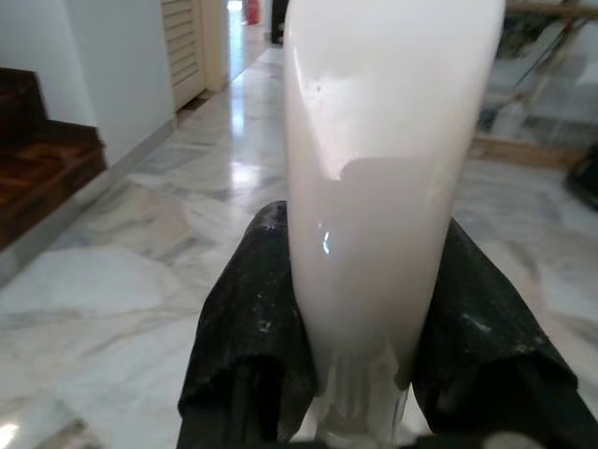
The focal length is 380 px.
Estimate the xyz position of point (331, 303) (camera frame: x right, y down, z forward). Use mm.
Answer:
(4, 12, 56)

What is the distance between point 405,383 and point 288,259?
0.031 m

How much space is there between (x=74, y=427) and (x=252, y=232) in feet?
3.152

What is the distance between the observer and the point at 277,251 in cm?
6.3

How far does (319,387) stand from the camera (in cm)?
6.6

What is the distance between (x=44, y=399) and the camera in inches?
32.27

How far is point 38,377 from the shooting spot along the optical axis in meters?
0.847

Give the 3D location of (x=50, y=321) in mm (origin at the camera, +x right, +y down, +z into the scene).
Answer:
(-622, 254, 942)

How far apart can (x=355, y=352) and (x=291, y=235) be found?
0.021 m

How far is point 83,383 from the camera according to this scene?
2.768 ft

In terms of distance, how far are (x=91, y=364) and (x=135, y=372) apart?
108mm

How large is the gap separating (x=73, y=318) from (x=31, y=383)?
163 mm

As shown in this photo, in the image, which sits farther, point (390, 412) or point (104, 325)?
point (104, 325)

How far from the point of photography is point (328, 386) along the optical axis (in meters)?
0.065

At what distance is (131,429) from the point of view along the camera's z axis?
0.792 meters

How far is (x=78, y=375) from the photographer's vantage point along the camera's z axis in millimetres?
853

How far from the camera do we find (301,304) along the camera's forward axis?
0.059 meters

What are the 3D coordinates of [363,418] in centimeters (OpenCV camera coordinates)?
(1.2, 3.7, 7.0)

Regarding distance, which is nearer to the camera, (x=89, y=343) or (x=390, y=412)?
(x=390, y=412)

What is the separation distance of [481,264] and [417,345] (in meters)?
0.017

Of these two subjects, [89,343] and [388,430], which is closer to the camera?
[388,430]
